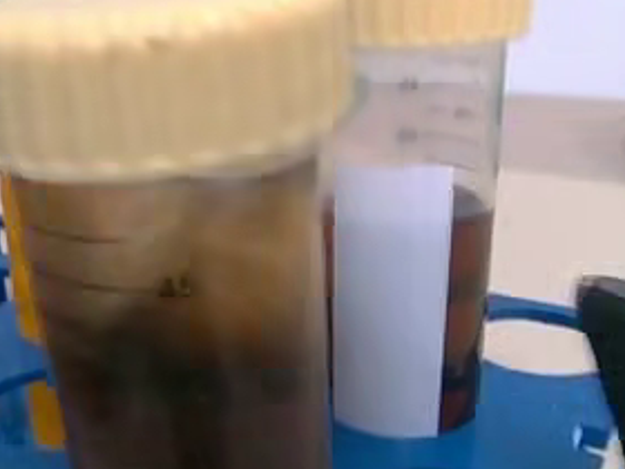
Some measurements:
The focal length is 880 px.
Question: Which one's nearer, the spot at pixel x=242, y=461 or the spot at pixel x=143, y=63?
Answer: The spot at pixel x=143, y=63 is closer.

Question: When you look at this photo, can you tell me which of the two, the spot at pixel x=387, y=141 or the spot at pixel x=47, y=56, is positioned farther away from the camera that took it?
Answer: The spot at pixel x=387, y=141 is further away.

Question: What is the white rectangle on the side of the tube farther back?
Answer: It looks like a blank label stuck on the tube.

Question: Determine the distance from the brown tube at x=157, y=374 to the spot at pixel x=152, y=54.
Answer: Approximately 1.2in.

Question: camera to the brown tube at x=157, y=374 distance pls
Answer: It's about 3.1in away.

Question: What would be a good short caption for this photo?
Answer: Capped sample tubes in a rack

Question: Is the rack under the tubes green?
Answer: No, it's blue

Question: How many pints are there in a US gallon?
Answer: 8 pints

